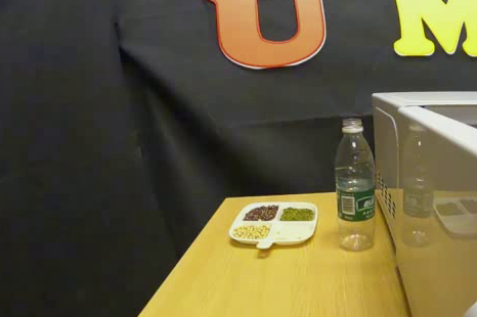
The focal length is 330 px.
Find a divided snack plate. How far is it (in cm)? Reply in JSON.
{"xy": [287, 232], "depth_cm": 56.2}
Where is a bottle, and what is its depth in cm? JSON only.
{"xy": [355, 168], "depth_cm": 47.2}
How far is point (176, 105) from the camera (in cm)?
77.4
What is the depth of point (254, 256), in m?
0.507
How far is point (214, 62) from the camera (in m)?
0.745
